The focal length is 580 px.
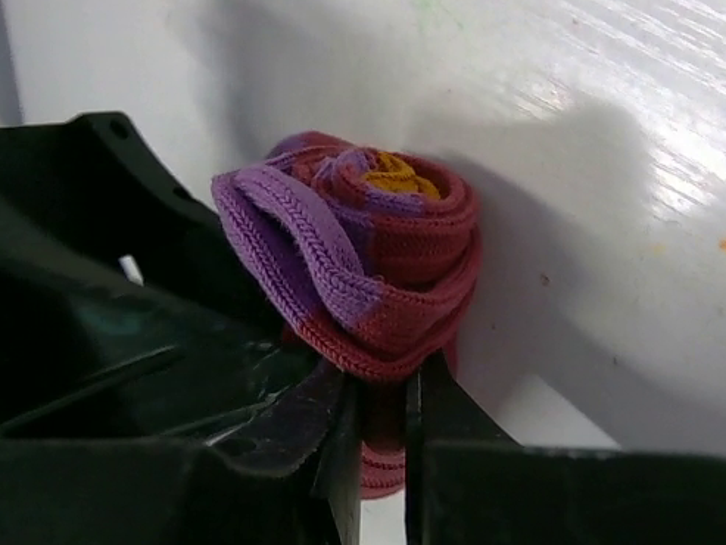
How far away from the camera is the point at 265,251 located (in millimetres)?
120

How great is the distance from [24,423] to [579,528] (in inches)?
6.15

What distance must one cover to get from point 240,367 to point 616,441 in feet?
0.302

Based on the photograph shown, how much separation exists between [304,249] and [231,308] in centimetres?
8.5

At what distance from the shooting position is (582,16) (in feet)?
0.360

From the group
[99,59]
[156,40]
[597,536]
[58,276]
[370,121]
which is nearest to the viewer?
[597,536]

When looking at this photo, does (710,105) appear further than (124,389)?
No

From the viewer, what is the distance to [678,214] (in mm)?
106

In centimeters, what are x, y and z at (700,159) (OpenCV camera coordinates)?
(6.1, -2.1, 10.0)

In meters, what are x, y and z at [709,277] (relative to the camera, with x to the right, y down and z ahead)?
(0.066, 0.001, 0.105)

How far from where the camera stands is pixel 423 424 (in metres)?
0.083

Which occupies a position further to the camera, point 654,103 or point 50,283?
point 50,283

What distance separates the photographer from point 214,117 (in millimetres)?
243

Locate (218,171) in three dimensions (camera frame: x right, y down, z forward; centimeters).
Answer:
(-6.1, -4.3, 25.3)

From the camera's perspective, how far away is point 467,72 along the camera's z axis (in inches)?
5.34

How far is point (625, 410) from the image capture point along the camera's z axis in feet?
0.418

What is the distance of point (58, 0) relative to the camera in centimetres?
35.5

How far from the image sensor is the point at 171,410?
5.99 inches

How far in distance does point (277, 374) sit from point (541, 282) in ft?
0.222

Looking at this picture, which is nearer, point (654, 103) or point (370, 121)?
point (654, 103)

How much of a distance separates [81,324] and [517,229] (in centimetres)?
11.1

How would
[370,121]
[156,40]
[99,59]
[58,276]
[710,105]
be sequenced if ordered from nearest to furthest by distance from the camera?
[710,105]
[58,276]
[370,121]
[156,40]
[99,59]

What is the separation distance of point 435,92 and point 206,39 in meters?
0.123
